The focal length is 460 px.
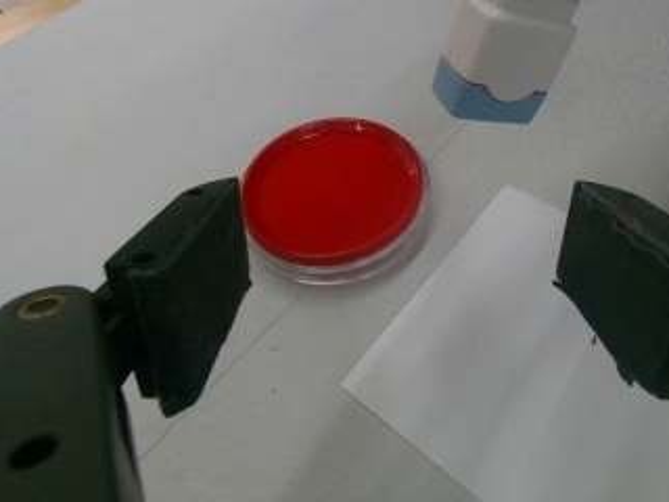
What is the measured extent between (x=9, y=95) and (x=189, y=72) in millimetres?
111

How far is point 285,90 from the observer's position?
24.8 centimetres

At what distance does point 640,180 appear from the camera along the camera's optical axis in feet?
0.581

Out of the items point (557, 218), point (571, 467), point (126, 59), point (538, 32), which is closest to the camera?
point (538, 32)

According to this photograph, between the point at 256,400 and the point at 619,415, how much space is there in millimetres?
117

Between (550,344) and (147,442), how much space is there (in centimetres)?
13.9

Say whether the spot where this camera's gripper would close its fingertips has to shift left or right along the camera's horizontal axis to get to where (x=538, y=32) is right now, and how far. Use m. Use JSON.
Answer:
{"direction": "right", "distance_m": 0.035}

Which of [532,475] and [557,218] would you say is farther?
[557,218]

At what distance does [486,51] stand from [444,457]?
4.56 inches

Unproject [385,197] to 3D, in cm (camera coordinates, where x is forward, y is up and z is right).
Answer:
(17.9, 2.1, 2.1)

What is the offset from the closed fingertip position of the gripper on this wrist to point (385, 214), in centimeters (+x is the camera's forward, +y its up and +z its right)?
(6.8, 1.0, 0.6)

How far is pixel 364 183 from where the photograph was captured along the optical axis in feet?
0.609

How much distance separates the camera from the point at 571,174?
185 mm

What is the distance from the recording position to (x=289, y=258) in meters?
0.171

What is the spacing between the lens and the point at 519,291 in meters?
0.161

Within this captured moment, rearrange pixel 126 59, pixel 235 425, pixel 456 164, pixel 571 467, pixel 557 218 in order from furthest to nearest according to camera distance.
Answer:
1. pixel 126 59
2. pixel 456 164
3. pixel 557 218
4. pixel 235 425
5. pixel 571 467

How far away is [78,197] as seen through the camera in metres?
0.228

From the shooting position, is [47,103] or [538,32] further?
[47,103]

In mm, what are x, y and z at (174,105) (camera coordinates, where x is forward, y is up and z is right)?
(256, 80, -87)

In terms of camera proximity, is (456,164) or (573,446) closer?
(573,446)

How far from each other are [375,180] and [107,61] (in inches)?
8.21

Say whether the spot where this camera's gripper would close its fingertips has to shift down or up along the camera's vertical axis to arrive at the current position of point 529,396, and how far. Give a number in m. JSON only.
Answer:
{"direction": "down", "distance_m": 0.051}

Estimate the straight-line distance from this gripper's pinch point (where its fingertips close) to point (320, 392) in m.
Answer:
0.073

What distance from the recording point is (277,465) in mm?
144

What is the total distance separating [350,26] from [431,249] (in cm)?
16.8

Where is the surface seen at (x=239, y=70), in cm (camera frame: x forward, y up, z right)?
(26.5, 10.4, -5.4)

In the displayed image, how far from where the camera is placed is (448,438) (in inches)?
5.47
